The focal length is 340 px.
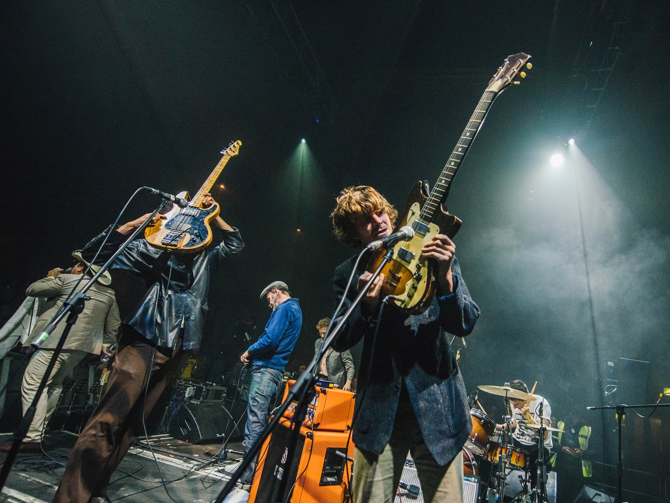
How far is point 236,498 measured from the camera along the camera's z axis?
3284mm

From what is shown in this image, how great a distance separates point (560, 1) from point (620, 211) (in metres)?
6.18

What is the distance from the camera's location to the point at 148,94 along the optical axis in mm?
6085

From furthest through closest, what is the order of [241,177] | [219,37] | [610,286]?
[610,286] > [241,177] > [219,37]

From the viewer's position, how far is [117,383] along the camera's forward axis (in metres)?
2.22

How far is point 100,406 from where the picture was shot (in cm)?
217

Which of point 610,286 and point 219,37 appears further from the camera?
point 610,286

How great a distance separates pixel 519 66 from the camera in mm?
2111

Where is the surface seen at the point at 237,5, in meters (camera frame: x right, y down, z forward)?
(-1.78, -4.51, 6.27)

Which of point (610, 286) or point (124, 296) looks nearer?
point (124, 296)

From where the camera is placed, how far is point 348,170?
1095 centimetres

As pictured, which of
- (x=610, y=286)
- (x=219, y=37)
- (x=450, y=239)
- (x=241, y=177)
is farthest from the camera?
(x=610, y=286)

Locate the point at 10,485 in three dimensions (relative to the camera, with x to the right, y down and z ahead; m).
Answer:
(-2.67, 1.92, 2.86)

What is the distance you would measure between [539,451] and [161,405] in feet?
21.1

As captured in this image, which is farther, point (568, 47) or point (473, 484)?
point (568, 47)

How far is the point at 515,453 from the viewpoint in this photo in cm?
600

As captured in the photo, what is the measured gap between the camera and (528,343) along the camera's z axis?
11.0 m

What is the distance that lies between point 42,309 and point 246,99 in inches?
211

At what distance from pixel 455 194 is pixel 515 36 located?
14.9 ft

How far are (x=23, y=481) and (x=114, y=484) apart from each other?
70 centimetres

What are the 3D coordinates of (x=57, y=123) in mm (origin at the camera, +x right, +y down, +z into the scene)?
(-4345, -1995, 5418)

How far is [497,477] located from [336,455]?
373 cm

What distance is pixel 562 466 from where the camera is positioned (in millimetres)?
7901
